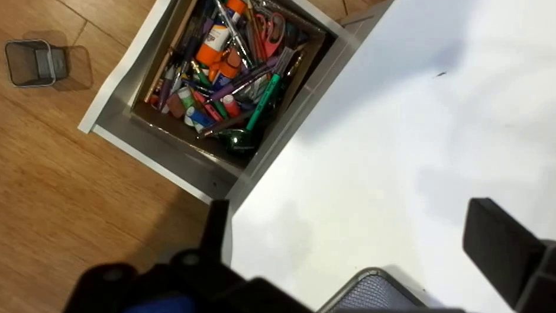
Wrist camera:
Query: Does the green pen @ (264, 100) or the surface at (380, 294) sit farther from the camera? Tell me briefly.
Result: The green pen @ (264, 100) is the farther one.
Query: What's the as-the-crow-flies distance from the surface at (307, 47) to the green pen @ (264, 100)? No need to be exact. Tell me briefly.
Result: Estimated: 102 millimeters.
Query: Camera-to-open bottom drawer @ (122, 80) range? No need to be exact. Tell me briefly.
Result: 593 millimeters or so.
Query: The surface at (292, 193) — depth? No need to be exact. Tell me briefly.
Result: Maybe 356 millimeters.
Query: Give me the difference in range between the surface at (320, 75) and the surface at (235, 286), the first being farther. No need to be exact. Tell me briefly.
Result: Approximately 425 millimeters.
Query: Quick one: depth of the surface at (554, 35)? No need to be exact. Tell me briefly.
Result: Its depth is about 333 millimeters.
